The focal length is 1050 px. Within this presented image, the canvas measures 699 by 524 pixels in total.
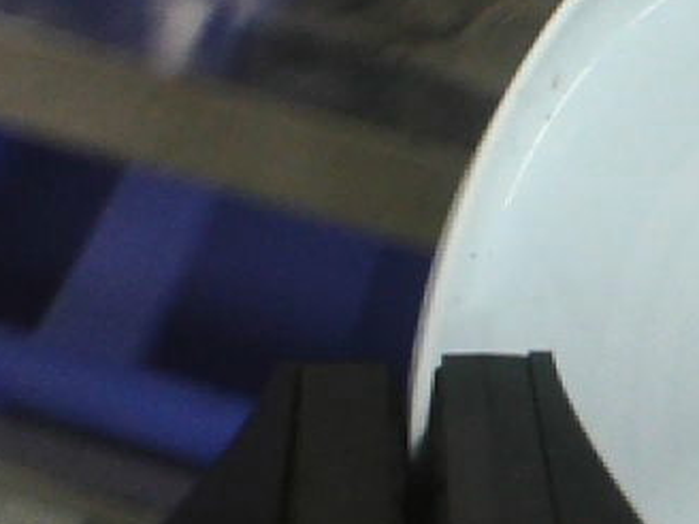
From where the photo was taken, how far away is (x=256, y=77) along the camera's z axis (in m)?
0.346

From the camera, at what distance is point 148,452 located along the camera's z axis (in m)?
0.786

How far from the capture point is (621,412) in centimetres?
14.6

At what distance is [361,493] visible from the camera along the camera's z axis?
95 millimetres

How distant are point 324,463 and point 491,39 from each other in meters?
0.295

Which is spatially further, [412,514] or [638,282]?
[638,282]

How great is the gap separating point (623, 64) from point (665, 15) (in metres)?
0.010

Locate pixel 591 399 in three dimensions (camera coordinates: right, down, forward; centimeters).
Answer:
(3.3, 1.9, 14.5)

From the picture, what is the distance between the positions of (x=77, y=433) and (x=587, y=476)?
0.739m

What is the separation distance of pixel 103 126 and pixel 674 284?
26.4cm

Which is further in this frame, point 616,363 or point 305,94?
point 305,94

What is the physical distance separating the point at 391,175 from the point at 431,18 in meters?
0.070

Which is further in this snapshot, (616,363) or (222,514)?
(616,363)

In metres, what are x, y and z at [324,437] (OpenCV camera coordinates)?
(-0.002, 0.017, 0.102)

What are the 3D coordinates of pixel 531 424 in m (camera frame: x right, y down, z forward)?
(0.018, 0.016, 0.102)

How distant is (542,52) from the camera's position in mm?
129

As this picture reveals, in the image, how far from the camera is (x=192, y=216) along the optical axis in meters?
0.875

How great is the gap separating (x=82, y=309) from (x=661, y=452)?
713 mm

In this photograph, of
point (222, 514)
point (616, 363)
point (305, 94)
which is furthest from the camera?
point (305, 94)

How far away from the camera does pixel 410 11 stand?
37.6 centimetres

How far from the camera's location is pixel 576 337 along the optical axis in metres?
0.144

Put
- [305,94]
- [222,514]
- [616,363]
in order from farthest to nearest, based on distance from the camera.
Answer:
[305,94] > [616,363] > [222,514]

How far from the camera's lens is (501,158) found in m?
0.134
